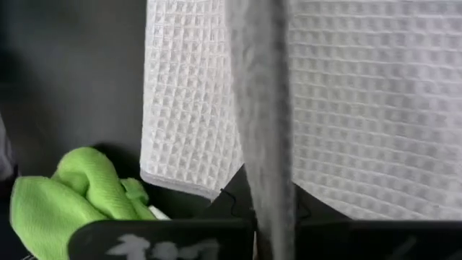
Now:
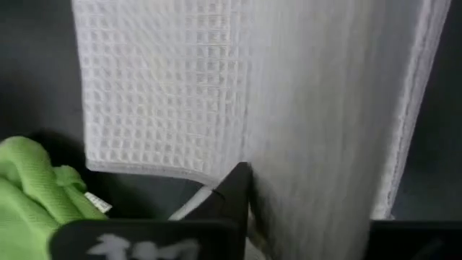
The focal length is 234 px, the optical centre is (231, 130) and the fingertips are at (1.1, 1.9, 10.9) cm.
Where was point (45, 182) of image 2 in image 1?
[115, 194]
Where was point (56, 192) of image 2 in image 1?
[125, 205]
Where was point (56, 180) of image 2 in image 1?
[126, 193]
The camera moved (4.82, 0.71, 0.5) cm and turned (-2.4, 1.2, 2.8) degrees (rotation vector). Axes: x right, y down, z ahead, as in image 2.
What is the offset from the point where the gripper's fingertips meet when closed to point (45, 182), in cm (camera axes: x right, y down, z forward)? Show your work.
Same point in image 1: (115, 194)
Lens distortion: small
Corrected for the turn = (115, 194) rotated by (2.4, -1.2, -2.8) degrees = (113, 190)
Parallax in x = 113 - 45 = 68 px
Pixels from centre = 113 - 231 = -118 px
Depth = (focal length × move right - pixels from centre × move ahead) / parallax = (234 × 4.82 - (-118) × 0.5) / 68 = (1127.88 - (-59)) / 68 = 1186.88 / 68 = 17.5 cm
Right of the camera ≈ -14.1 cm
Down from the camera ≈ 3.9 cm
Offset = (right, down, depth) - fingertips = (-14.1, 3.9, 17.5) - (1.1, 1.9, 10.9) = (-15.2, 2.0, 6.6) cm
Between the fingers? no
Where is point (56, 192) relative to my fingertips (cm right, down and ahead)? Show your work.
Same point in image 1: (125, 205)
Lens distortion: small
Corrected for the turn = (125, 205) rotated by (2.4, -1.2, -2.8) degrees = (124, 200)
Parallax in x = 124 - 56 = 68 px
Pixels from centre = 124 - 231 = -107 px
Depth = (focal length × move right - pixels from centre × move ahead) / parallax = (234 × 4.82 - (-107) × 0.5) / 68 = (1127.88 - (-53.5)) / 68 = 1181.38 / 68 = 17.4 cm
Right of the camera ≈ -13.2 cm
Down from the camera ≈ 4.7 cm
Offset = (right, down, depth) - fingertips = (-13.2, 4.7, 17.4) - (1.1, 1.9, 10.9) = (-14.3, 2.8, 6.5) cm
Between the fingers? no
